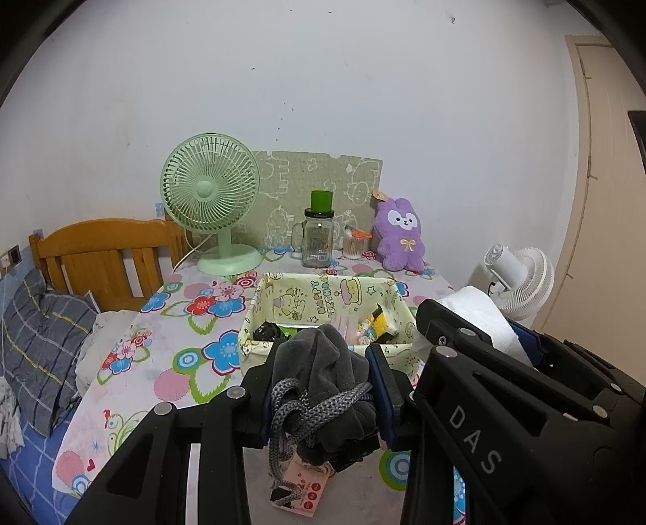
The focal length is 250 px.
So how far away from us is the surface at (120, 217) in this picture, in cm? Roughly is fine. Digits only.
59
How far away from the viewer does the surface at (355, 197) sit, in cm? Roughly is fine. Digits only.
69
At what distance from the camera does the surface at (294, 291) appear, in cm? Roughly is fine. Digits only.
36
